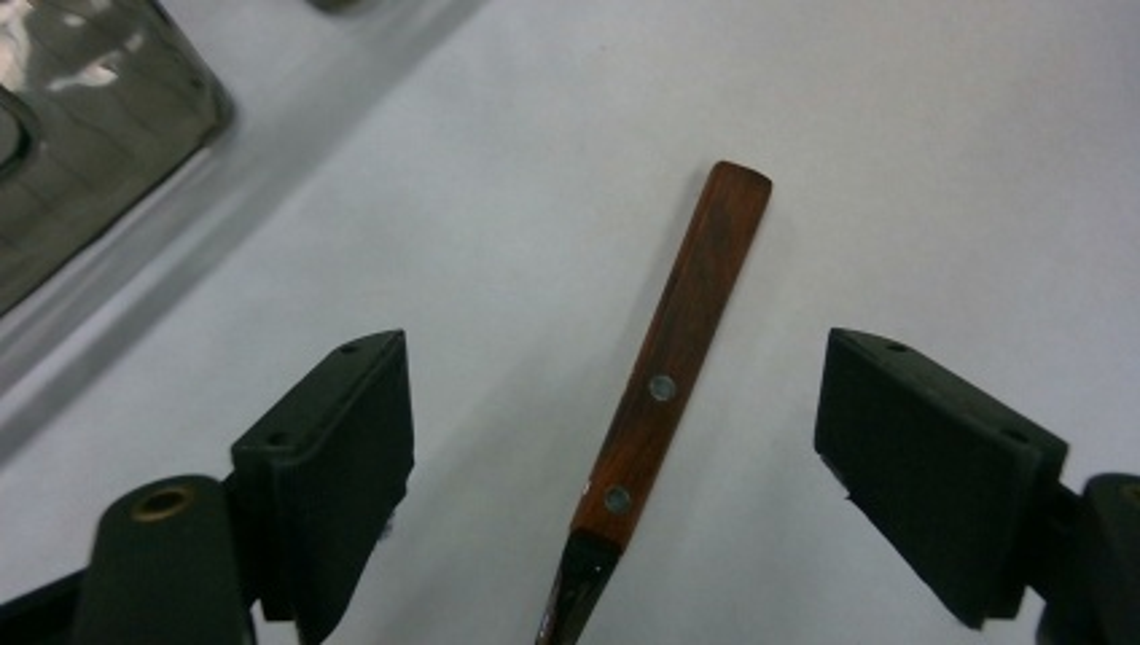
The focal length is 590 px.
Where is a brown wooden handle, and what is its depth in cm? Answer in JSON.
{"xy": [681, 329], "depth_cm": 13.6}
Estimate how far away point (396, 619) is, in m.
0.127
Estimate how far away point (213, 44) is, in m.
0.154
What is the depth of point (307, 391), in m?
0.076
